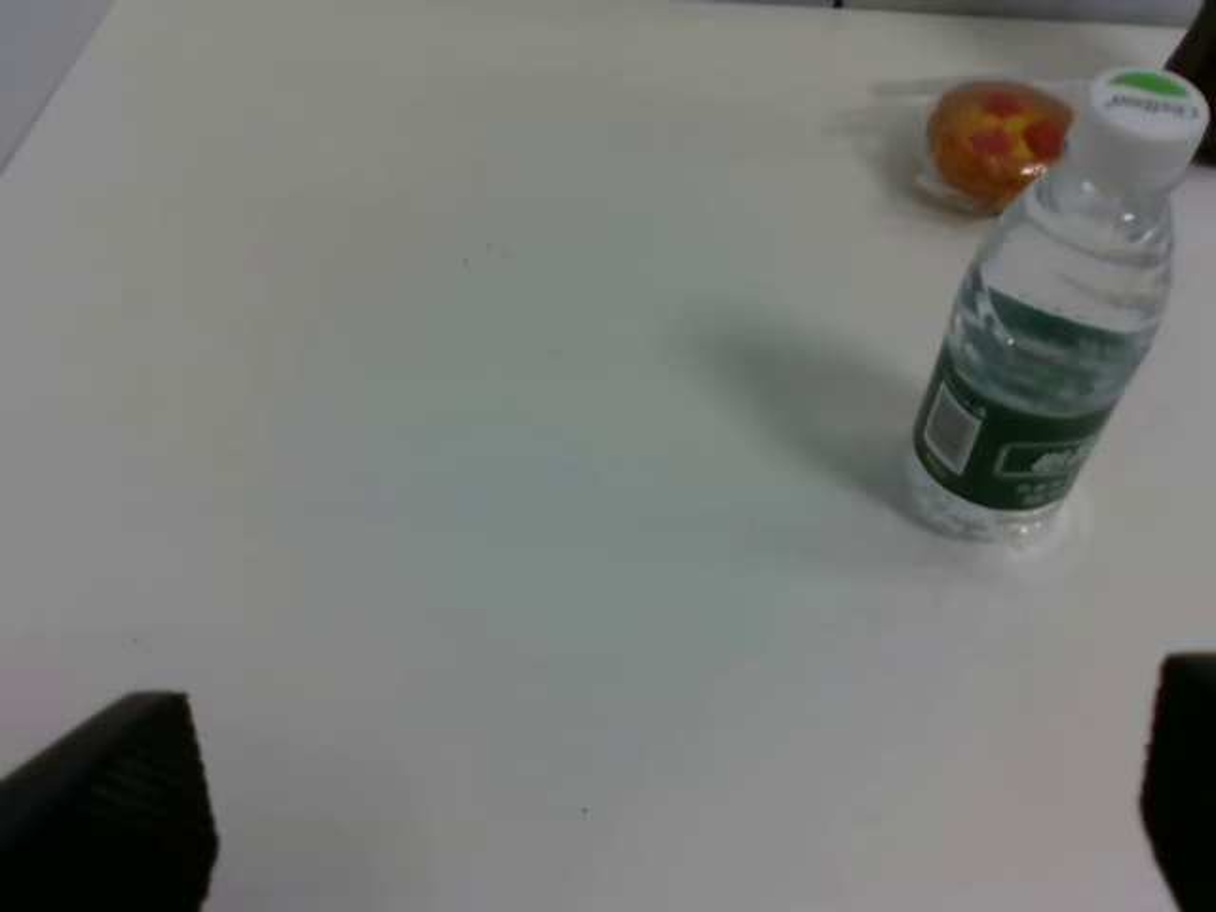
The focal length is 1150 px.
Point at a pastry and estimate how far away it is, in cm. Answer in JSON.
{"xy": [992, 139], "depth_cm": 50.5}
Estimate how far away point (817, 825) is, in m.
0.360
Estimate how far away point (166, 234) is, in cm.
52.4
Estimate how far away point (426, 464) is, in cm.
44.6
